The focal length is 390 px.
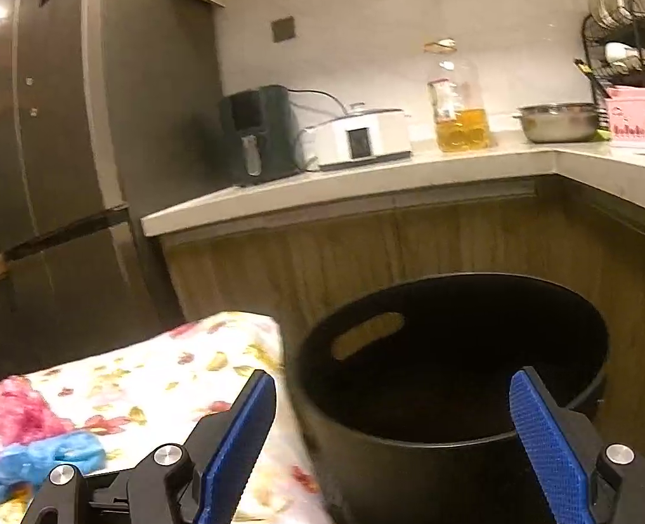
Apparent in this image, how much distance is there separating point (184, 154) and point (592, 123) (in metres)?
1.23

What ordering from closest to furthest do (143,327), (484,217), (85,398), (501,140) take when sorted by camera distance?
(85,398)
(484,217)
(143,327)
(501,140)

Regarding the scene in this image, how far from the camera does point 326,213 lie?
83.9cm

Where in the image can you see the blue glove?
(33, 458)

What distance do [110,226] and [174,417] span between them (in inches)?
26.00

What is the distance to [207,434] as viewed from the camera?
8.5 cm

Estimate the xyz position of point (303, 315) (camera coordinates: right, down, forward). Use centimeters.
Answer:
(-4.7, 12.7, 93.3)

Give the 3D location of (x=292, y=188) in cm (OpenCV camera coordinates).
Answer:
(-6.6, -15.6, 82.9)

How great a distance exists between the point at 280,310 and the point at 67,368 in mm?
539

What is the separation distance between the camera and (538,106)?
92.8cm

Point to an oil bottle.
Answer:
(458,106)

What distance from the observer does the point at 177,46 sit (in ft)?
3.58

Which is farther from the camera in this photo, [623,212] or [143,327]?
[143,327]

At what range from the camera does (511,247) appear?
0.75 metres

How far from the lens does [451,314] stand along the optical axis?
1.183 feet

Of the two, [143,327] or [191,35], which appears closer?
[143,327]

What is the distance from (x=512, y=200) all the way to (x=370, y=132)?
0.43 m

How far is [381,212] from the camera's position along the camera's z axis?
80.6cm

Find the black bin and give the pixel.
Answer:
(444, 401)

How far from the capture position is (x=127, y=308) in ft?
3.02
